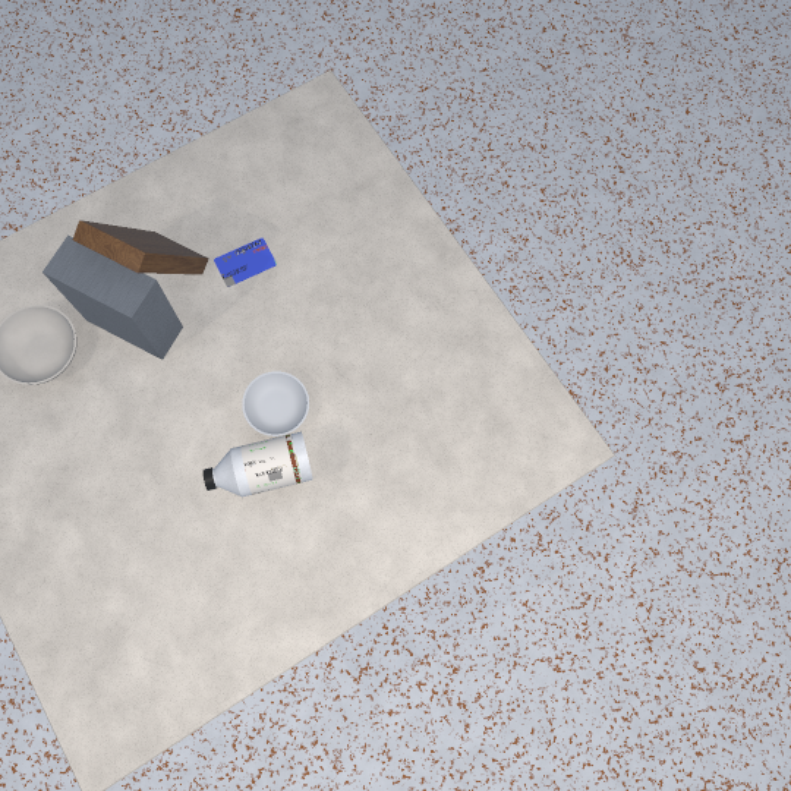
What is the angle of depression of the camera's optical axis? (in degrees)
74
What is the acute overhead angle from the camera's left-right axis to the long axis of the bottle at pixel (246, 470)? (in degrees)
15
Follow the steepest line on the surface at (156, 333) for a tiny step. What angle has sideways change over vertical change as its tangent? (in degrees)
0
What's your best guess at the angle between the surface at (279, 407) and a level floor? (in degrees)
0
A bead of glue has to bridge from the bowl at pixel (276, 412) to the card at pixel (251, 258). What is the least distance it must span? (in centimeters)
16.0
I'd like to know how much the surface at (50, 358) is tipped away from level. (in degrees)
1
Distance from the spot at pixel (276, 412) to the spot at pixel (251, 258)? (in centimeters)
25.3
